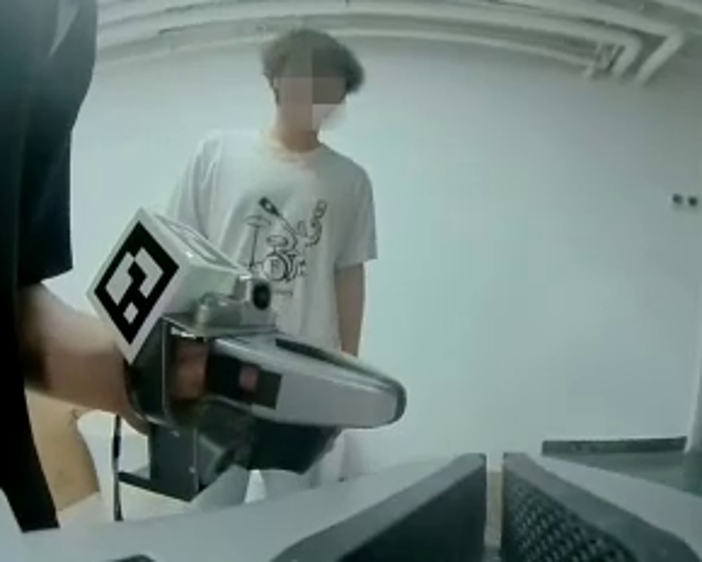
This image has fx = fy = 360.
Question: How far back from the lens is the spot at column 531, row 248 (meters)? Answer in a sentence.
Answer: The estimated depth of the spot at column 531, row 248 from the camera is 1.71 m.

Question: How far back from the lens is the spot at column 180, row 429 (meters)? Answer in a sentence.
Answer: The estimated depth of the spot at column 180, row 429 from the camera is 0.21 m.

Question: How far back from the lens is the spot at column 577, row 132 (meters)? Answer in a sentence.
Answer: The estimated depth of the spot at column 577, row 132 from the camera is 1.65 m.

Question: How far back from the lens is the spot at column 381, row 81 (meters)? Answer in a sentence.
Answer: The estimated depth of the spot at column 381, row 81 from the camera is 1.98 m.

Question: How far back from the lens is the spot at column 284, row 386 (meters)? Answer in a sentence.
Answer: The estimated depth of the spot at column 284, row 386 from the camera is 0.20 m.

